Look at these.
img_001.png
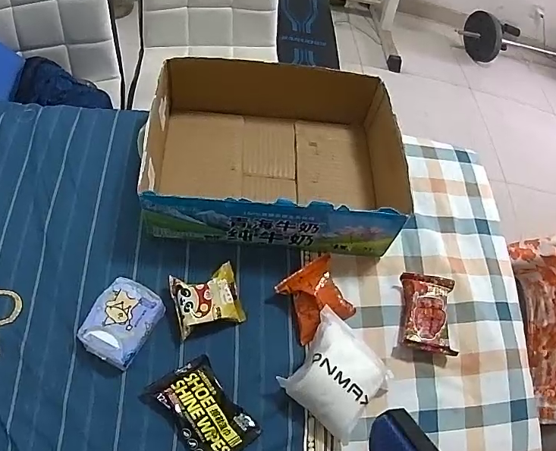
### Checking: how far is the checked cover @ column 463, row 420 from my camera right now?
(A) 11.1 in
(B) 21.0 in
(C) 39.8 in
(B) 21.0 in

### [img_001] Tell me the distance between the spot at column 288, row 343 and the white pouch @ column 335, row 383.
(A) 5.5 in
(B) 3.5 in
(B) 3.5 in

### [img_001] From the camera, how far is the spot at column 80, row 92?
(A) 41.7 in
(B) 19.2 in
(A) 41.7 in

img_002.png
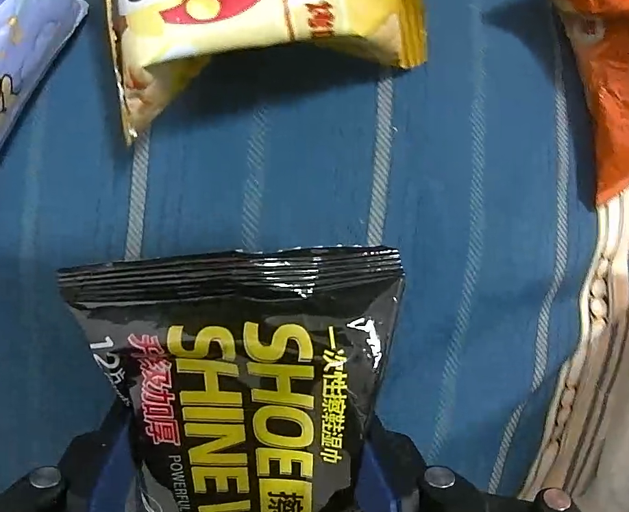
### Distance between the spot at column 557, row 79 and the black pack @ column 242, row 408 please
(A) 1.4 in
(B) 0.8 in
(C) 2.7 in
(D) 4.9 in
(D) 4.9 in

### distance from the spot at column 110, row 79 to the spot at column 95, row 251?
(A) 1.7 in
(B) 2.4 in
(A) 1.7 in

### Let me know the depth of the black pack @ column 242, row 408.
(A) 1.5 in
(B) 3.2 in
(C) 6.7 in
(B) 3.2 in

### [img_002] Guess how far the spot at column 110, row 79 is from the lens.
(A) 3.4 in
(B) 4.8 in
(A) 3.4 in

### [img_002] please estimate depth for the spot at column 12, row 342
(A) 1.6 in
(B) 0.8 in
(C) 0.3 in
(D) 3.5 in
(D) 3.5 in

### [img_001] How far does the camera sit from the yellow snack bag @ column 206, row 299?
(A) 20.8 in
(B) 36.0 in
(A) 20.8 in

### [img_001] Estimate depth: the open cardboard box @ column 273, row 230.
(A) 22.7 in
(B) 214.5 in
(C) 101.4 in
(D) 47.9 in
(A) 22.7 in

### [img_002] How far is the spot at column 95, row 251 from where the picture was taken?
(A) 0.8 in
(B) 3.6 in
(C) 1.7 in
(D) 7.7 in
(B) 3.6 in

